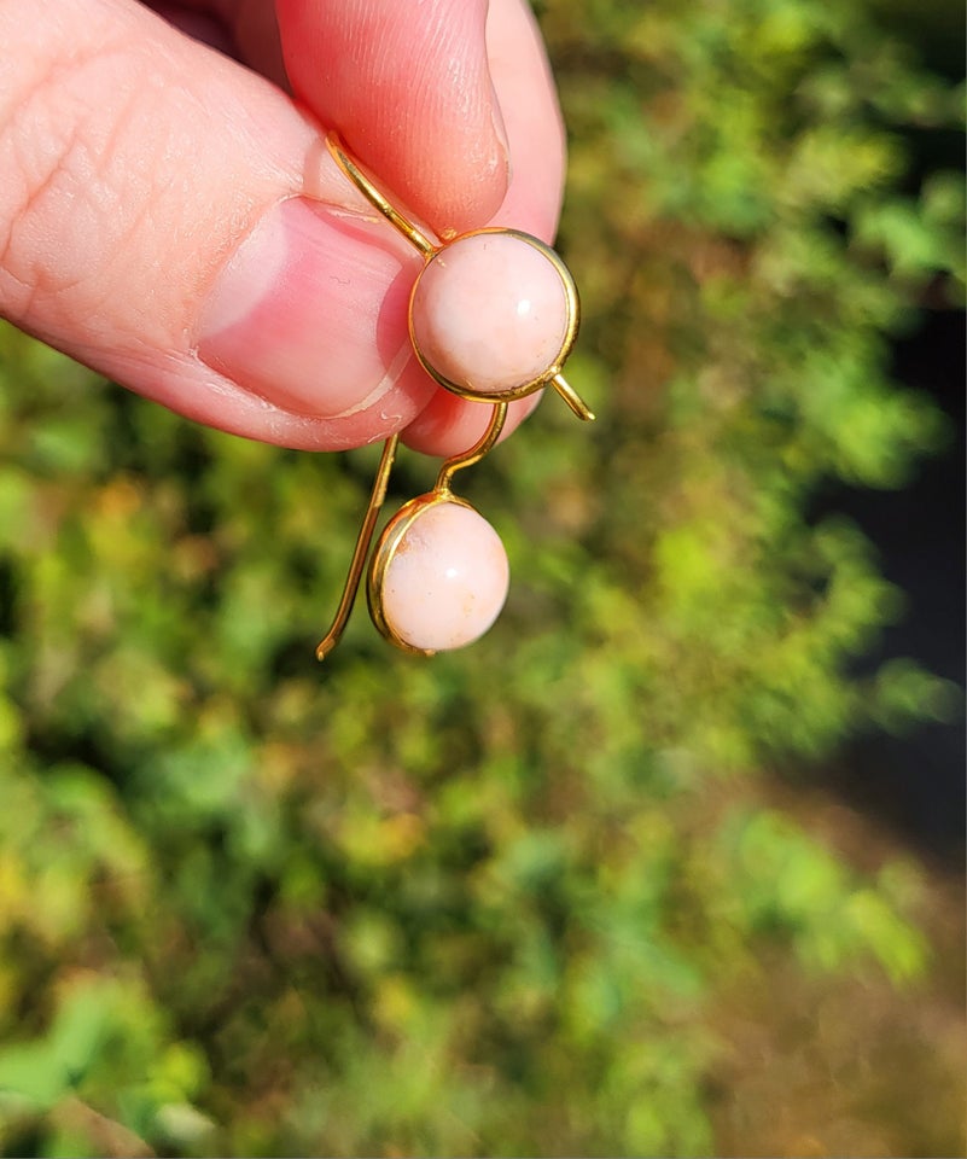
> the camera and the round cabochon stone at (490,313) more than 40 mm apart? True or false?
True.
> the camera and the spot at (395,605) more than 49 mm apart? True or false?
True.
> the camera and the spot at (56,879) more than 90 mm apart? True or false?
True.
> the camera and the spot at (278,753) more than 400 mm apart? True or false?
False.
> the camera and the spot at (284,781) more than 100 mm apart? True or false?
True.
